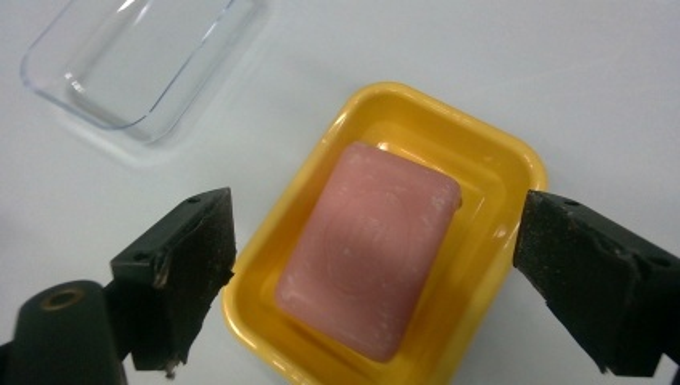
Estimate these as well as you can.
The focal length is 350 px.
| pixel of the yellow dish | (488, 151) |
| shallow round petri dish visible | No |
